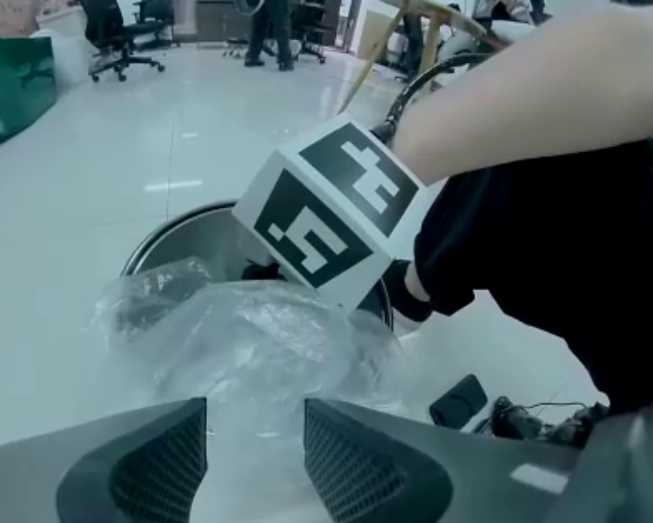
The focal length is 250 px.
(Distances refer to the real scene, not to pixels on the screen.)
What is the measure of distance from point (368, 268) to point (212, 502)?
452 millimetres

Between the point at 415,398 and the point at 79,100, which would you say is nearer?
the point at 415,398

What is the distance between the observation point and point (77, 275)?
408 mm

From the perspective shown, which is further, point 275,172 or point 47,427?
point 47,427

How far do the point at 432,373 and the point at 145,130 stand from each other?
141.1 centimetres

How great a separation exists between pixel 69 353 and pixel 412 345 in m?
0.757

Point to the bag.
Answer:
(249, 338)

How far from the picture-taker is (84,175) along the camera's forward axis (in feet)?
2.024

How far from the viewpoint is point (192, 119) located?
1052mm

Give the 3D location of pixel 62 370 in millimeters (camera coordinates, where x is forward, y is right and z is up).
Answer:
(282, -493, -210)

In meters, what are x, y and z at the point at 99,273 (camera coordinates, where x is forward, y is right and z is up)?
(0.433, -0.526, -0.021)

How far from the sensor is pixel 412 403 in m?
0.497

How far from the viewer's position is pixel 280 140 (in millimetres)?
1064

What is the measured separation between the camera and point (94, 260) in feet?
1.469

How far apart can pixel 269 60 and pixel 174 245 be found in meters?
3.250

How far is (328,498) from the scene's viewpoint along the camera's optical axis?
71 mm

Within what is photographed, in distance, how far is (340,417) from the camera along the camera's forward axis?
7.8 centimetres

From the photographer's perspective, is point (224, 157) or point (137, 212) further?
point (224, 157)
